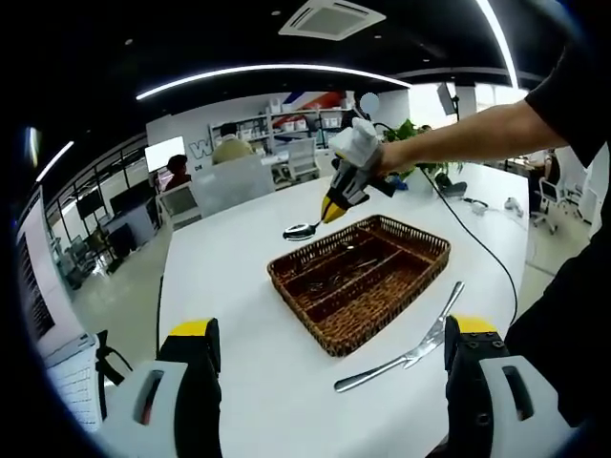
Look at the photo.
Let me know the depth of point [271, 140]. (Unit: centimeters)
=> 482.6 centimeters.
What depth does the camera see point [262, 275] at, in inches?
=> 18.7 inches.
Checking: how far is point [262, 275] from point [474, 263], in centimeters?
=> 52.5 centimeters.
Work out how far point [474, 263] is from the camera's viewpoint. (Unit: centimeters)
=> 39.1 centimeters.
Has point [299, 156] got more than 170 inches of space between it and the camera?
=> No.
